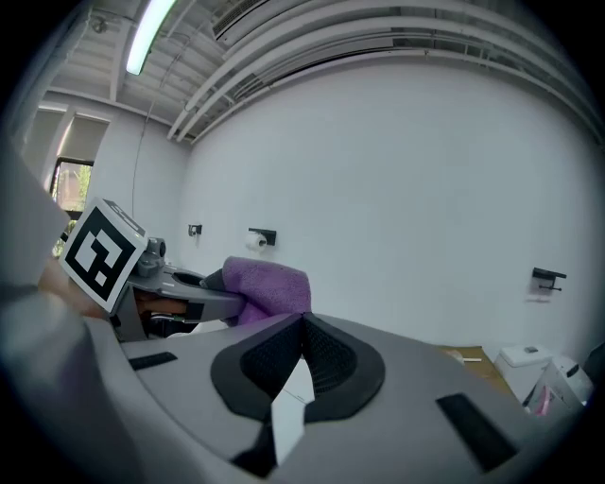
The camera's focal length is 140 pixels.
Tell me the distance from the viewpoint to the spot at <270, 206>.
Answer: 94.8 cm
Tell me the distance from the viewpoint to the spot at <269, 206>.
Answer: 95.0 cm
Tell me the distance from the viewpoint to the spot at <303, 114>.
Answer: 84.0 cm
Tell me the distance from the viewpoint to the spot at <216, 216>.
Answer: 129.2 cm
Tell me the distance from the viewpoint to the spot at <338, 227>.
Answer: 72.4 cm
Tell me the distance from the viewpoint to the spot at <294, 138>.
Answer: 87.1 cm
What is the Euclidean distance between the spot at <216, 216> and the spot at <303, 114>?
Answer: 117.9 cm
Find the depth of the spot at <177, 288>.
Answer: 10.7 cm
